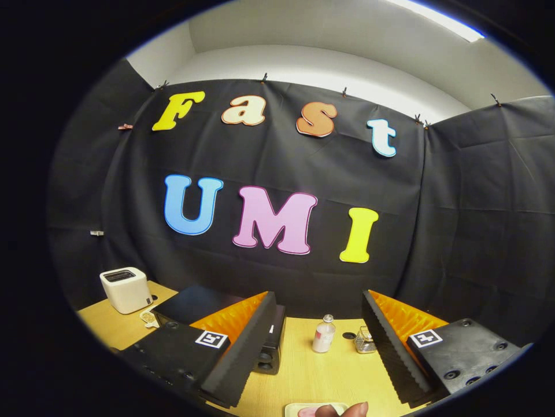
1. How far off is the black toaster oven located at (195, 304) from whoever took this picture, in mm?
Approximately 454 mm.
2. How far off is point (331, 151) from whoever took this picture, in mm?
Approximately 904 mm.
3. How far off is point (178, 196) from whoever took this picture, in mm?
Approximately 898 mm.
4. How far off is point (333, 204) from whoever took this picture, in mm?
Approximately 883 mm.
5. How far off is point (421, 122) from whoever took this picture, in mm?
Approximately 910 mm.
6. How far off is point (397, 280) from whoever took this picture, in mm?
Approximately 853 mm.
